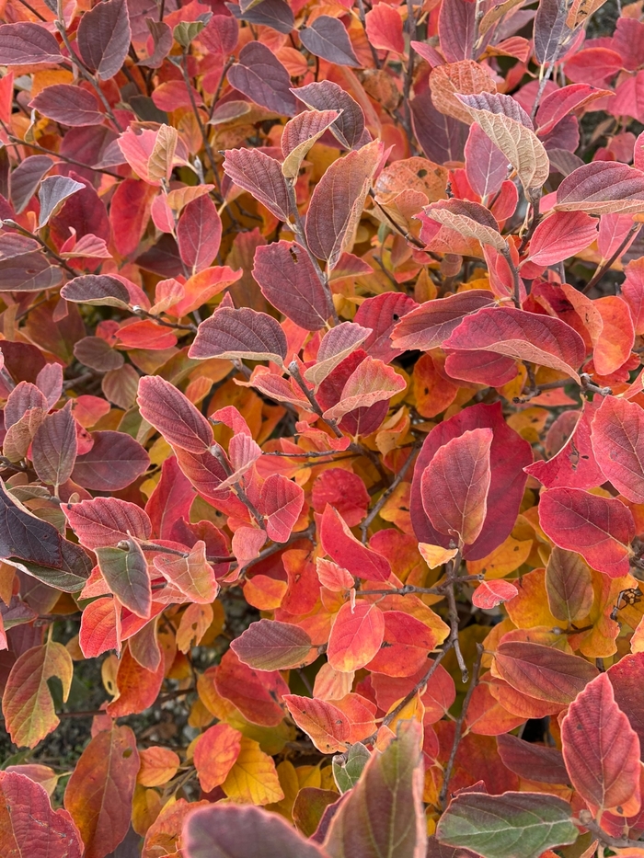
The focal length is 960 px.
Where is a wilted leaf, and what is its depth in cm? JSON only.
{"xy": [543, 670], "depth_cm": 42.6}
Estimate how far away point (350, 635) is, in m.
0.413
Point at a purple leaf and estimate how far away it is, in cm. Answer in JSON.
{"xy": [263, 79], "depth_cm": 54.7}
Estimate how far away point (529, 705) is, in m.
0.435
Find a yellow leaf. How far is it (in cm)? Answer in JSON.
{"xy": [253, 777], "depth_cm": 49.3}
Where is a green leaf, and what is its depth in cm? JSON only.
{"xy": [385, 805], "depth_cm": 29.6}
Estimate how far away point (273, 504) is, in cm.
43.1
